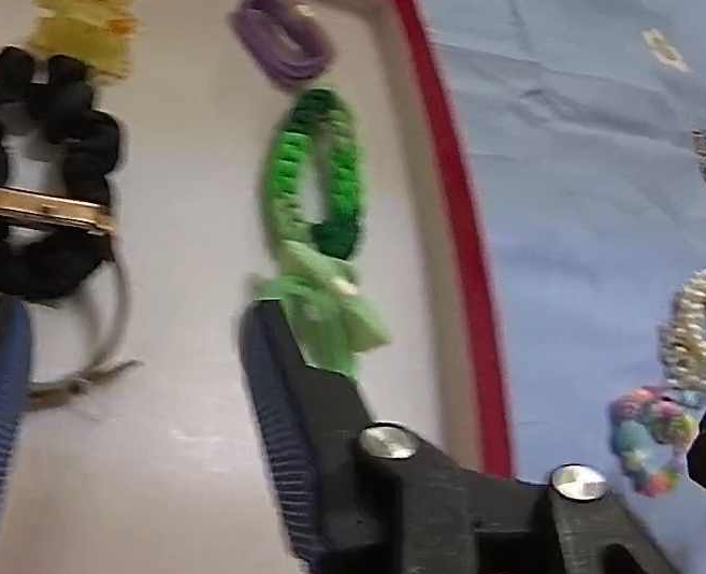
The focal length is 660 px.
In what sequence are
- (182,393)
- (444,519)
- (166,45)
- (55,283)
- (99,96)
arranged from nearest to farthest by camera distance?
(444,519), (55,283), (182,393), (99,96), (166,45)

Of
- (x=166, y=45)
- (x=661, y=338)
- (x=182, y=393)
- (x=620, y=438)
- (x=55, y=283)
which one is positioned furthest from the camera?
(x=661, y=338)

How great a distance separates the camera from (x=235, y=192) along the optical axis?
9.40 inches

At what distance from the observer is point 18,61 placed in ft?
0.636

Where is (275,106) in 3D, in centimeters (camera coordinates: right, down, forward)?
(-3.1, -7.3, 26.3)

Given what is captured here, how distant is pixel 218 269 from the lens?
8.78 inches

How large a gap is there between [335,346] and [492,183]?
0.135 metres

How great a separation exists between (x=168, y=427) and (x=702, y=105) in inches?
18.71

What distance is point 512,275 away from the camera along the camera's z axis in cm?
29.1

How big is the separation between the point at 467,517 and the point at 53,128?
18.0cm

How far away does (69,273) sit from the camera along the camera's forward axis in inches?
7.01

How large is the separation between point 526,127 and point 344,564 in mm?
303

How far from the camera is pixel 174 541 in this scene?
0.592 feet

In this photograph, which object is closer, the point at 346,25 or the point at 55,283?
the point at 55,283

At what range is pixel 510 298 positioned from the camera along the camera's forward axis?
0.286m

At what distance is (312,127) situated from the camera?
25.5 cm

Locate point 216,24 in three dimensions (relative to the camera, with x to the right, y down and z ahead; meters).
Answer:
(-0.056, -0.113, 0.266)

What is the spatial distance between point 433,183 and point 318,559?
0.212 meters

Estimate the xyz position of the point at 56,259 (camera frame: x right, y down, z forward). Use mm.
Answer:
(-83, -6, 175)

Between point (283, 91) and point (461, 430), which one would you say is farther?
point (283, 91)

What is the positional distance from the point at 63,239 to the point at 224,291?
61mm

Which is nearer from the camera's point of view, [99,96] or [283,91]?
[99,96]

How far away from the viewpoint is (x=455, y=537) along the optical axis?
0.073 m
